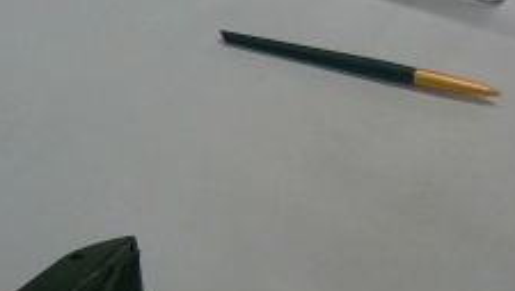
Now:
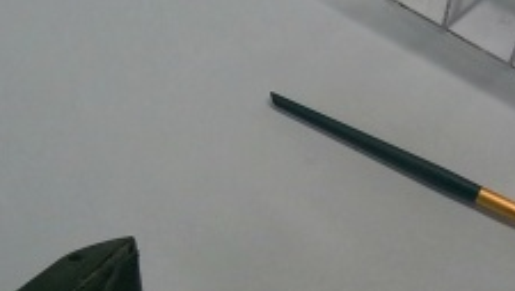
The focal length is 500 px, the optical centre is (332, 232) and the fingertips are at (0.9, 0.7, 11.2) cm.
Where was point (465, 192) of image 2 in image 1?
[402, 76]
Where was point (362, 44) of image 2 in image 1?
out of view
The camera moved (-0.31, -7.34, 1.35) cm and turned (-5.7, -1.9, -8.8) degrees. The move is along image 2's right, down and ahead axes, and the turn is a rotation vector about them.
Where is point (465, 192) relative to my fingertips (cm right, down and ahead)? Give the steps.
In image 1: (402, 76)
Lens distortion: small
Without the rotation = (402, 76) rotated by (5.7, 1.9, 8.8) degrees = (450, 33)
Parallax in y = 33 - 192 = -159 px
Pixels from centre = 33 - 232 = -199 px
Depth = (focal length * move down - pixels from centre * move ahead) / parallax = (500 * (-7.34) - (-199) * 1.35) / (-159) = (-3670 - (-268.65)) / (-159) = -3401.35 / (-159) = 21.4 cm
Right of the camera = (x - centre x) * depth / focal length = (465 - 332) * 21.4 / 500 = 5.7 cm
Down from the camera = (y - centre y) * depth / focal length = (192 - 232) * 21.4 / 500 = -1.7 cm
Offset = (right, down, depth) - fingertips = (5.7, -1.7, 21.4) - (0.9, 0.7, 11.2) = (4.8, -2.4, 10.2) cm
If I closed now, would that point be between the fingertips? no
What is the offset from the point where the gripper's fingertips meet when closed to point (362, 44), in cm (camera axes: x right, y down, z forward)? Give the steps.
In image 1: out of view, so can't triangulate
Depth ≈ 26.3 cm
Right of the camera = (x - centre x) * depth / focal length = (362 - 332) * 26.3 / 500 = 1.6 cm
Down from the camera = (y - centre y) * depth / focal length = (44 - 232) * 26.3 / 500 = -9.9 cm
Offset = (right, down, depth) - fingertips = (1.6, -9.9, 26.3) - (0.9, 0.7, 11.2) = (0.7, -10.6, 15.1) cm
If I closed now, would that point be between the fingertips? no
